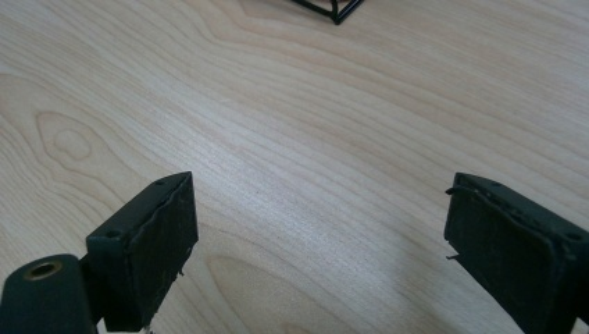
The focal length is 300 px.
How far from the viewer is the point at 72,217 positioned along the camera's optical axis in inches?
5.17

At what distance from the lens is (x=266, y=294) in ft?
0.368

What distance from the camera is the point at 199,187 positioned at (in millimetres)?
133

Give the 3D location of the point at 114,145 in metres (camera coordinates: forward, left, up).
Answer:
(0.146, 0.087, 0.010)

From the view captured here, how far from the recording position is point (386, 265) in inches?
4.44

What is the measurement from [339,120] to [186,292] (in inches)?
3.87

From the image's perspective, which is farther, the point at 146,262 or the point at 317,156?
the point at 317,156

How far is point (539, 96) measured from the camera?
142mm

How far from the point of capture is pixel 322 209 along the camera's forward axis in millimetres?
125

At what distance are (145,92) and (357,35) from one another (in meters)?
0.120

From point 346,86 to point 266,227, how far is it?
81 millimetres

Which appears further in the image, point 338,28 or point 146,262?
point 338,28

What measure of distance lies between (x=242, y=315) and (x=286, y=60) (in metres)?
0.124

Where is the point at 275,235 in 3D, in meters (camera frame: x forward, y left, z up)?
(0.122, 0.007, -0.028)

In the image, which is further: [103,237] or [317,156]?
[317,156]

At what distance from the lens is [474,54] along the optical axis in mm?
156

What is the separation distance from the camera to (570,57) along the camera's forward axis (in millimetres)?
151

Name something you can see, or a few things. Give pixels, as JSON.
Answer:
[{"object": "wire rack", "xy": [327, 7]}]
